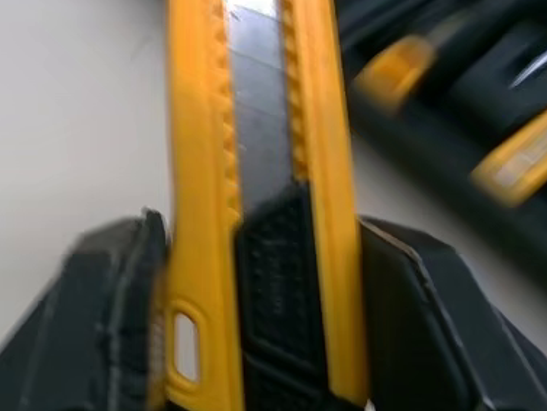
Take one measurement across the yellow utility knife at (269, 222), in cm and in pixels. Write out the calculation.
Real size ≈ 2.8 cm
Edge pixels: (174, 222), (356, 222)
Size in pixels = 356 - 174 = 182 px
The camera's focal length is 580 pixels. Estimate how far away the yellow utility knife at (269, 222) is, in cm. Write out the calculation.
Depth = focal length · real size / size in pixels = 580 · 2.8 / 182 = 8.9 cm
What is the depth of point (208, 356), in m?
0.087
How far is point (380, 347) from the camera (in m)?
0.079
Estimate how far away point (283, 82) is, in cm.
9.5
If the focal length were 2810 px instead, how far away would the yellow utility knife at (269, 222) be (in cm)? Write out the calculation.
Depth = focal length · real size / size in pixels = 2810 · 2.8 / 182 = 43.2 cm
